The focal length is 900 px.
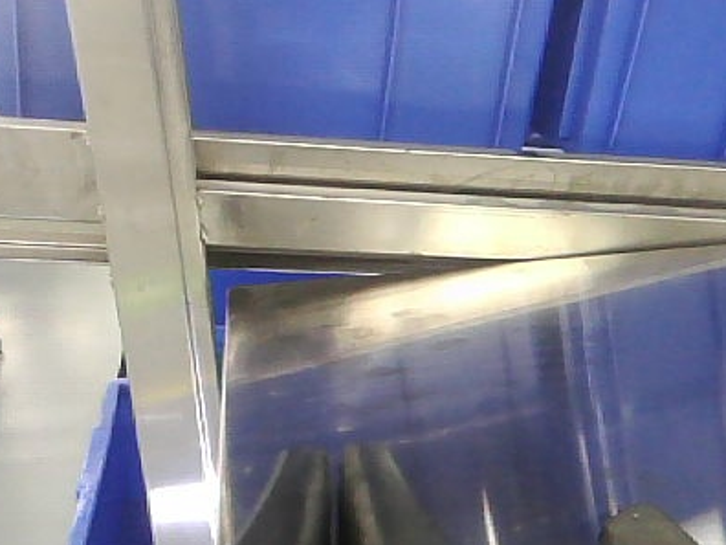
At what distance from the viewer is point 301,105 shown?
2.440ft

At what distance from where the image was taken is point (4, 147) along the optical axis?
62.3 centimetres

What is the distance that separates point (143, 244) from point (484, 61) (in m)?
0.324

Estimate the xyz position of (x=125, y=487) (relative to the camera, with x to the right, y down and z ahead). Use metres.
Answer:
(-0.257, 0.232, 0.971)

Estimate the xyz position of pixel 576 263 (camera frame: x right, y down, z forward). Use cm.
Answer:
(15.3, -0.6, 65.6)

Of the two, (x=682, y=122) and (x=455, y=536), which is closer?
(x=455, y=536)

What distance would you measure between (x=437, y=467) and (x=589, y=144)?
1.358 feet

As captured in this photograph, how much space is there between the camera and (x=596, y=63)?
2.390ft

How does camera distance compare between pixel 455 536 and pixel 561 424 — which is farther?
pixel 561 424

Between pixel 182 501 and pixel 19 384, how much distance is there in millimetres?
1716

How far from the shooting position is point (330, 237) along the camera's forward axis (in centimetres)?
64.5

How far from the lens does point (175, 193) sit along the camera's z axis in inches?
23.81

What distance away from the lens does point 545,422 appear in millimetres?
451

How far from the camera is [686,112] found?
29.53 inches

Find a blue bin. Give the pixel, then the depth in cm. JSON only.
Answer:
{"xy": [118, 525], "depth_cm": 91.5}

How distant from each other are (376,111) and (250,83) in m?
0.107

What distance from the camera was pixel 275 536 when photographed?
9.2cm

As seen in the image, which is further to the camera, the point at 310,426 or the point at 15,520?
the point at 15,520
